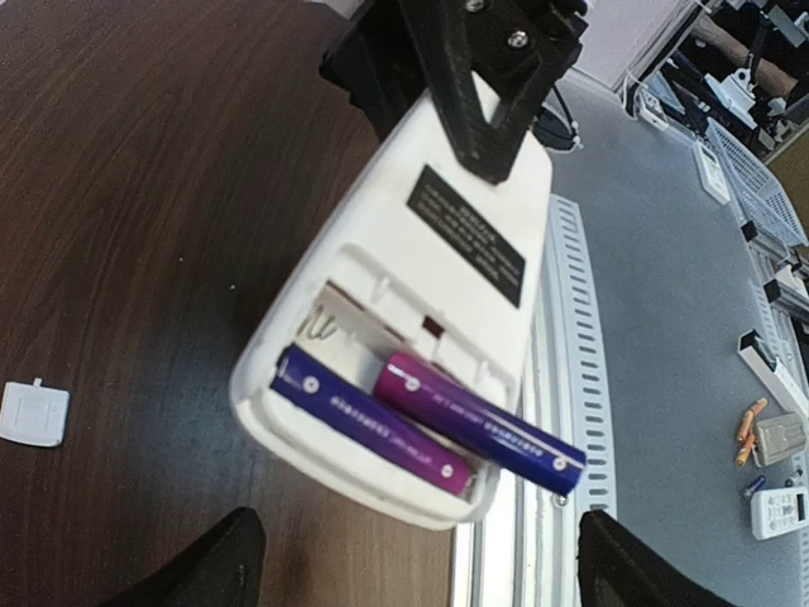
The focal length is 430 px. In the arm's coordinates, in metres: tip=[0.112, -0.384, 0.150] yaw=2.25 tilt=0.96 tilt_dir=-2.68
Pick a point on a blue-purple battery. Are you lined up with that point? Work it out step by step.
Blue-purple battery: pixel (411, 386)
Where the gripper would land if lowered vertically: (419, 536)
Offset right in the picture ≈ -0.013 m
Offset up in the picture ≈ 0.026 m
Picture right, in the arm's axes = (cos(yaw), sin(yaw)) = (cos(2.25), sin(2.25)) = (-0.628, 0.778)
Picture up, in the arm's axes = (-sin(yaw), cos(yaw)) = (-0.778, -0.628)
Move = offset right × picture right + offset up × picture up = -0.013 × (-0.628, 0.778) + 0.026 × (-0.778, -0.628) = (-0.012, -0.026) m
New position = tip + move = (0.112, -0.384) + (-0.012, -0.026) = (0.100, -0.410) m
Distance to move = √((-0.012)² + (-0.026)²) = 0.029 m
Lined up (within 0.02 m)? 0.029 ≥ 0.02, so no
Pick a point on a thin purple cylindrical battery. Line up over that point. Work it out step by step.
Thin purple cylindrical battery: pixel (305, 382)
Where the gripper would land if lowered vertically: (419, 536)
Offset right in the picture ≈ -0.031 m
Offset up in the picture ≈ 0.022 m
Picture right, in the arm's axes = (cos(yaw), sin(yaw)) = (cos(2.25), sin(2.25)) = (-0.628, 0.778)
Picture up, in the arm's axes = (-sin(yaw), cos(yaw)) = (-0.778, -0.628)
Move = offset right × picture right + offset up × picture up = -0.031 × (-0.628, 0.778) + 0.022 × (-0.778, -0.628) = (0.002, -0.038) m
New position = tip + move = (0.112, -0.384) + (0.002, -0.038) = (0.114, -0.422) m
Distance to move = √(0.002² + (-0.038)²) = 0.038 m
Lined up before moving (within 0.02 m)? 0.038 ≥ 0.02, so no
